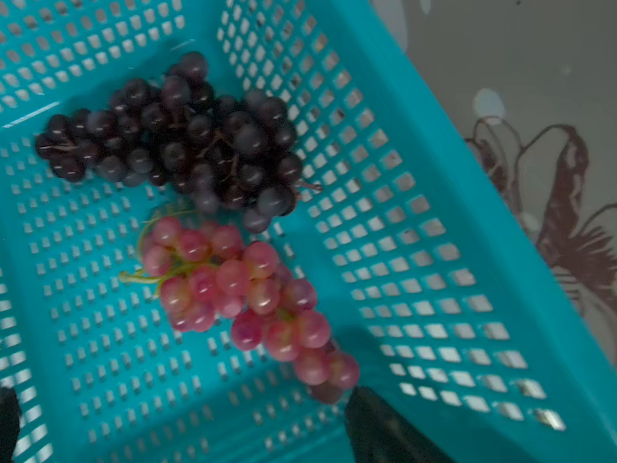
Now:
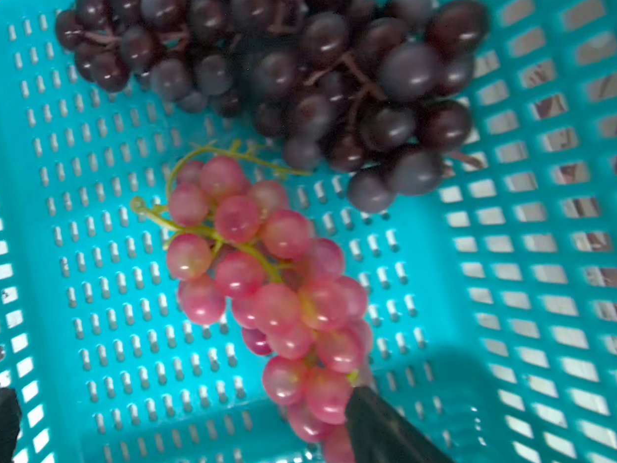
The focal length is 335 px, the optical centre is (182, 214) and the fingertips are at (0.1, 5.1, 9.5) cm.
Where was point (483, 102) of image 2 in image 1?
[309, 149]
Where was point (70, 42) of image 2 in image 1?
[44, 154]
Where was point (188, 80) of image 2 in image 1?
[123, 167]
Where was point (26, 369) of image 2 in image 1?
[28, 396]
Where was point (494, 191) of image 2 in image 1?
[331, 204]
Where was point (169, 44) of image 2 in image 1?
[109, 146]
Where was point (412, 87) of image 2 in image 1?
[254, 149]
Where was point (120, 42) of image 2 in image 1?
[77, 149]
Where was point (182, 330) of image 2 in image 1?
[147, 347]
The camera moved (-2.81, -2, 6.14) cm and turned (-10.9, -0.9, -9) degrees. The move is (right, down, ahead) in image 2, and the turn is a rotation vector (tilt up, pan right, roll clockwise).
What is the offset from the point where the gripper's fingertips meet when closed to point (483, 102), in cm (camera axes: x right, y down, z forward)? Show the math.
In image 1: (309, 149)
Lens distortion: small
Without the rotation = (309, 149) rotated by (10.9, 0.9, 9) degrees = (336, 102)
Shift in x = 336 - 483 = -147 px
Pixels from centre = 336 - 182 = 154 px
Depth = (focal length * move right - pixels from centre * move ahead) / shift = (335 * (-2.81) - 154 * 6.14) / (-147) = (-941.35 - 945.56) / (-147) = -1886.91 / (-147) = 12.8 cm
Right of the camera ≈ 11.6 cm
Down from the camera ≈ -4.0 cm
From the fingertips = (right, down, depth) - fingertips = (11.6, -4.0, 12.8) - (0.1, 5.1, 9.5) = (11.5, -9.1, 3.3) cm
Between the fingers? no
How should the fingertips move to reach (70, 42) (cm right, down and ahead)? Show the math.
In image 1: (44, 154)
Lens distortion: small, but non-square pixels can throw off triangulation
Depth by eye ≈ 16.2 cm
Right of the camera ≈ -5.4 cm
Down from the camera ≈ -7.7 cm
From the fingertips = (right, down, depth) - fingertips = (-5.4, -7.7, 16.2) - (0.1, 5.1, 9.5) = (-5.5, -12.8, 6.7) cm
Between the fingers? no
